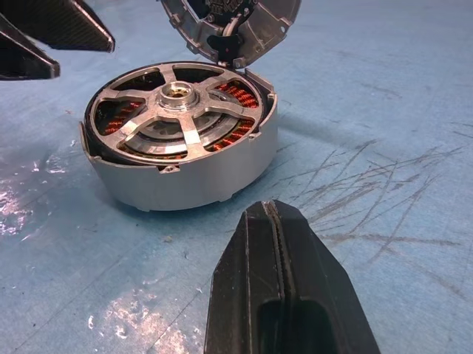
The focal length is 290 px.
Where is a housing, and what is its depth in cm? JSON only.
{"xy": [177, 173], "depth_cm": 11.6}
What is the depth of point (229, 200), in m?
0.14
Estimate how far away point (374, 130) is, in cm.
17.1
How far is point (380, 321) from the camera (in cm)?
9.9
